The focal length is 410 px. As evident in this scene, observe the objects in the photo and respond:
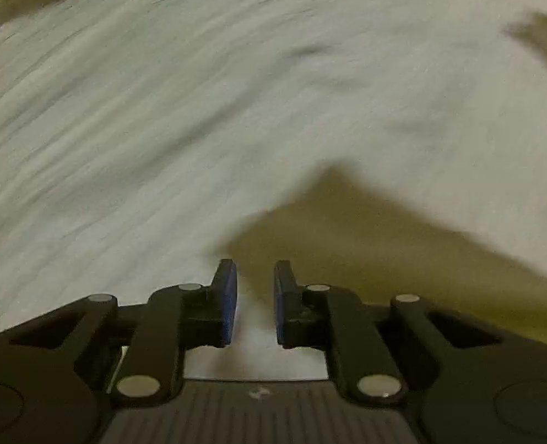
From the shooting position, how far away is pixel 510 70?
33.1 centimetres

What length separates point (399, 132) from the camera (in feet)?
0.895

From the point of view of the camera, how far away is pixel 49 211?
0.691ft

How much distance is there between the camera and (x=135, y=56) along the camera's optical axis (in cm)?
26.1

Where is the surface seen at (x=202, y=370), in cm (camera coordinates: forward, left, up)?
(18.0, 3.2, -7.0)

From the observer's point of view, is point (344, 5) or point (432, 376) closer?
point (432, 376)

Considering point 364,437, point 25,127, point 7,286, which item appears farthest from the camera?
point 25,127

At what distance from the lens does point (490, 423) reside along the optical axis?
0.051m

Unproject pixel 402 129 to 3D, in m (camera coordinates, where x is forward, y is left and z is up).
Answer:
(0.275, -0.092, 0.065)

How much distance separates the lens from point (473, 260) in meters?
0.220

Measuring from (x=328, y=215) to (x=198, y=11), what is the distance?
19.4 centimetres

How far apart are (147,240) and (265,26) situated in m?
0.197

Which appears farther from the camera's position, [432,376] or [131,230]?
[131,230]

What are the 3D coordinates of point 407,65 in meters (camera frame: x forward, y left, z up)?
(0.313, -0.114, 0.130)

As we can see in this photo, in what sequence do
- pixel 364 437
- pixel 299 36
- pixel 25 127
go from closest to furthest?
pixel 364 437 < pixel 25 127 < pixel 299 36

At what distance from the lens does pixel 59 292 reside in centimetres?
19.0

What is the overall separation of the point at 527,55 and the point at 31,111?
18.36 inches

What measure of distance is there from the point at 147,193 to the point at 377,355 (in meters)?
0.185

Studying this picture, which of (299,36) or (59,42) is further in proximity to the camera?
(299,36)

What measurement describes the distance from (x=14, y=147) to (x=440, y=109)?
0.307 metres

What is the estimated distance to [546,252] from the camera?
225 mm

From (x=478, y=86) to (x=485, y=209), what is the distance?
5.31 inches

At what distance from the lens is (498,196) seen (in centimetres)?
24.8
